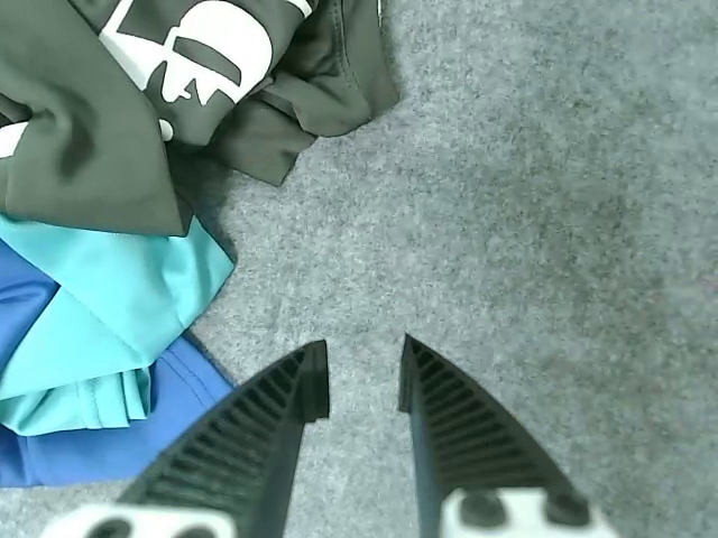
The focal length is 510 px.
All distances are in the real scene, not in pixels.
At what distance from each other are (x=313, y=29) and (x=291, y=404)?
182 millimetres

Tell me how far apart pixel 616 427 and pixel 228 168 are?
0.223 m

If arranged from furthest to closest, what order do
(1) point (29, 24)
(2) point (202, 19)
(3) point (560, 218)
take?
(3) point (560, 218)
(2) point (202, 19)
(1) point (29, 24)

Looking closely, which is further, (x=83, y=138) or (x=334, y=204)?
(x=334, y=204)

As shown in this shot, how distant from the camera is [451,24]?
9.26 inches

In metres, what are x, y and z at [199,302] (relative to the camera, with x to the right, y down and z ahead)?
(-0.072, 0.014, 0.231)

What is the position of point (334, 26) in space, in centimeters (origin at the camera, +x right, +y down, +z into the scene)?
(-1.0, -10.9, 22.7)

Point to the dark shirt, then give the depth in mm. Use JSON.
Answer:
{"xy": [91, 146], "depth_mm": 186}

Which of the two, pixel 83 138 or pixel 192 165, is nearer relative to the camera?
pixel 83 138

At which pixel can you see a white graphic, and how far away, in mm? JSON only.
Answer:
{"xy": [220, 35], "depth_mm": 199}

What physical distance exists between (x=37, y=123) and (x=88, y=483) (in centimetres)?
17.6

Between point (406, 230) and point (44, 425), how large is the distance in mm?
185

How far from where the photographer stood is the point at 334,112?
0.706 feet

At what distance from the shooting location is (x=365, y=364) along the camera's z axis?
0.244 metres

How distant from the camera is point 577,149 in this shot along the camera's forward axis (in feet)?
0.775

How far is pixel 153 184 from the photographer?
19.4 centimetres

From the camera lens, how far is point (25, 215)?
0.595 feet

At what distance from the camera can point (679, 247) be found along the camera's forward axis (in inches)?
9.33

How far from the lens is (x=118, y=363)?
0.226 metres
